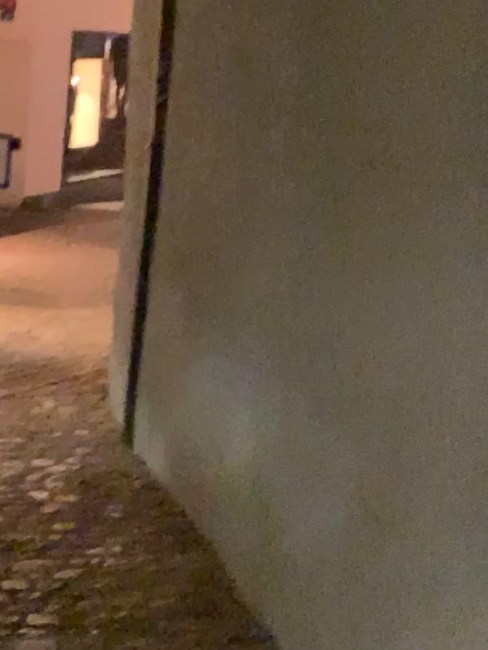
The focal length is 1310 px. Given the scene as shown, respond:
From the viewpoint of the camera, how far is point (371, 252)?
270 cm

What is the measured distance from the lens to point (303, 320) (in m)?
3.11

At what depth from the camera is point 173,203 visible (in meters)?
4.58

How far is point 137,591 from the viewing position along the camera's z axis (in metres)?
3.40

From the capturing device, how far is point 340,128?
2891 mm

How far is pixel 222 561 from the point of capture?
3653 millimetres

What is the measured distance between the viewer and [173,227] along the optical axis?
458 cm

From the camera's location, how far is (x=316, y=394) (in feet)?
9.81

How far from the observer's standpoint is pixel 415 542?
2382 mm
